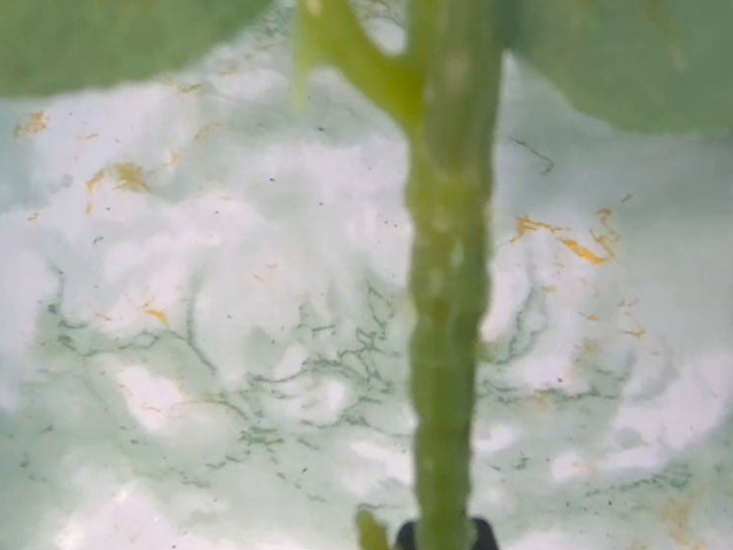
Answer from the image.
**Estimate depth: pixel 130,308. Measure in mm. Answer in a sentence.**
In this image, the depth of pixel 130,308 is roughly 218 millimeters.

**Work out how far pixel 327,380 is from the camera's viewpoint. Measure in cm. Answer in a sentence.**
In this image, the depth of pixel 327,380 is roughly 20.3 centimeters.

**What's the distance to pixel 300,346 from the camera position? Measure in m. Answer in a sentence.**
Along the camera's viewing axis, pixel 300,346 is 0.204 meters out.

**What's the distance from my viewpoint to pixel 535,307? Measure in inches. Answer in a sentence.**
Pixel 535,307 has a depth from the camera of 7.3 inches.

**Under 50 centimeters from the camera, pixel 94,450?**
yes

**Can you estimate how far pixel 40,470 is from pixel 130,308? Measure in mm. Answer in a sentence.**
The direct distance between pixel 130,308 and pixel 40,470 works out to 58 millimeters.

